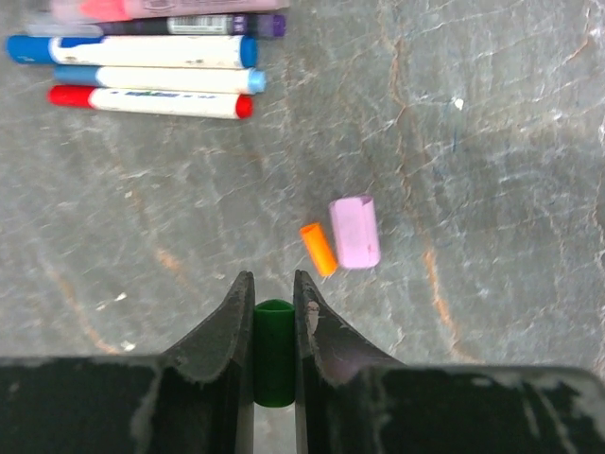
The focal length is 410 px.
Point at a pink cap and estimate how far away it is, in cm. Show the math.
Location: (354, 222)
Endpoints: (350, 197), (361, 268)
Apparent span = sqrt((361 - 350)**2 + (268 - 197)**2) = 72 px
Physical span ~ 4.0 cm
Depth = focal length * physical span / apparent span = 410 * 4.0 / 72 = 22.8 cm
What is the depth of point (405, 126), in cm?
20.6
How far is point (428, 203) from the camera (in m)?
0.220
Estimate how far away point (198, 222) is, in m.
0.260
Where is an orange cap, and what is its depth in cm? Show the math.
Location: (320, 253)
Endpoints: (308, 225), (330, 274)
Apparent span = sqrt((330 - 308)**2 + (274 - 225)**2) = 54 px
Physical span ~ 3.3 cm
Depth = focal length * physical span / apparent span = 410 * 3.3 / 54 = 25.1 cm
